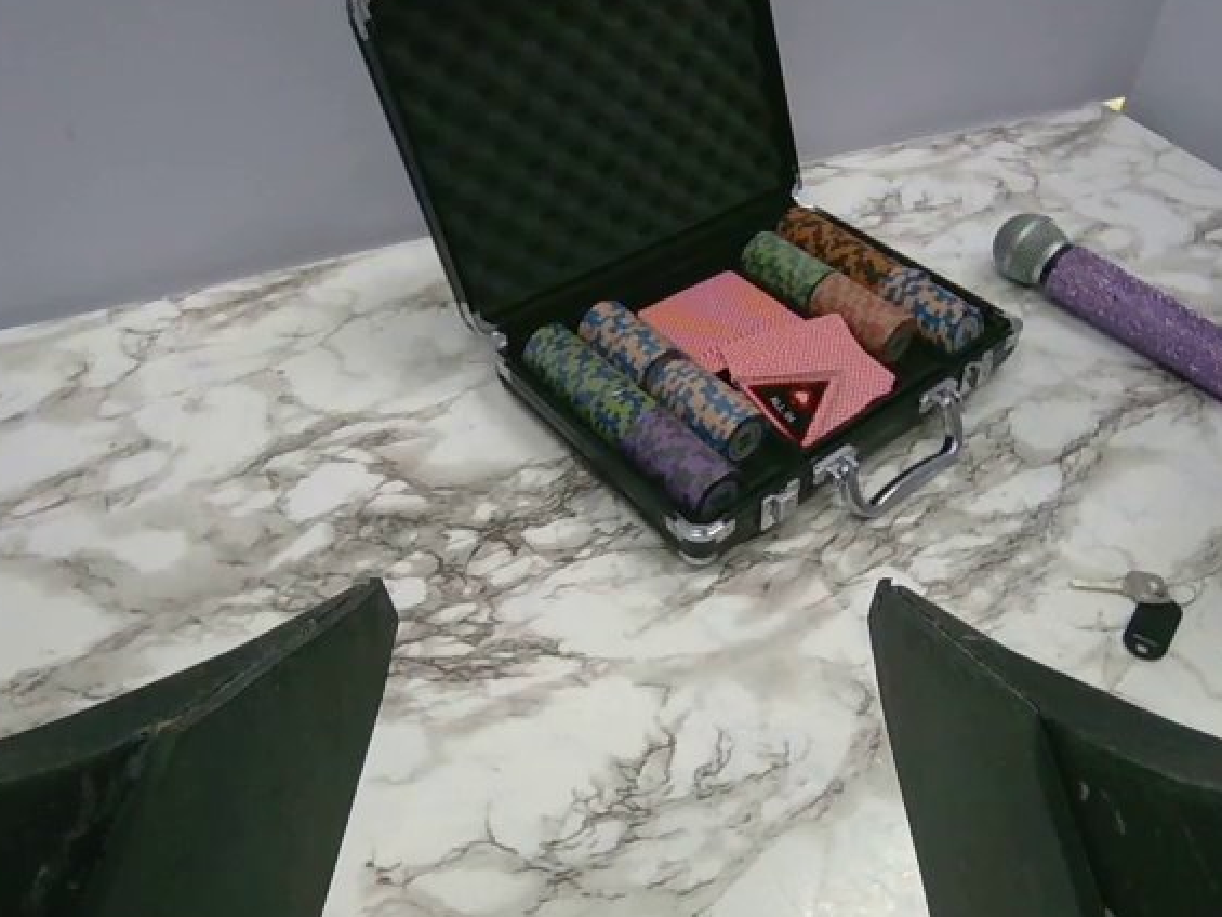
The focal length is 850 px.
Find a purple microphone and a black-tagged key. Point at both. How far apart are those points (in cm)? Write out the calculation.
Purple microphone: at (1037, 254), depth ≈ 63.5 cm
Black-tagged key: at (1151, 626), depth ≈ 45.6 cm
Offset in the image plane ≈ 25.5 cm
Depth offset = 63.5 − 45.6 = 17.9 cm
Total distance = √(offset in the image plane² + depth offset²) = √(25.5² + 17.9²) = 31.2 cm
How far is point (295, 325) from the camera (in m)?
0.62
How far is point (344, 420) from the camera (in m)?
0.56
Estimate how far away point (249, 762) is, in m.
0.10
